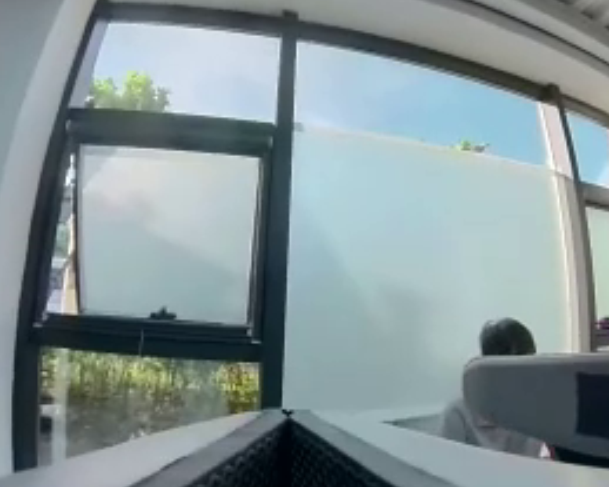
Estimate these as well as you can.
[INFO] the point at <233, 321> z distance from camera: 1.61 meters
[INFO] closest to lens, the point at <412, 292> or the point at <55, 231>: the point at <55, 231>
[INFO] est. distance the point at <233, 321> to the point at <121, 12>: 1.61 meters
